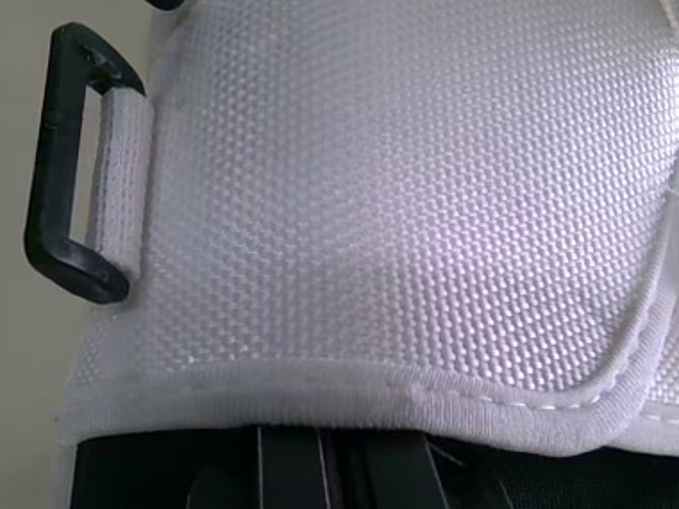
Question: Estimate, in the real 3D scene, the distance from point (340, 149) to the black-soled white sandal at (406, 147). Measure in mm.
Answer: about 8 mm

Question: Range to the black-soled white sandal at (406, 147) in mm?
Answer: about 84 mm

Question: What depth does the camera see point (242, 59) at in mm?
Answer: about 89 mm

Question: what depth is point (340, 149) at
Measure in mm.
Answer: about 82 mm

Question: Say the depth of point (56, 161). Measure in mm.
Answer: about 73 mm

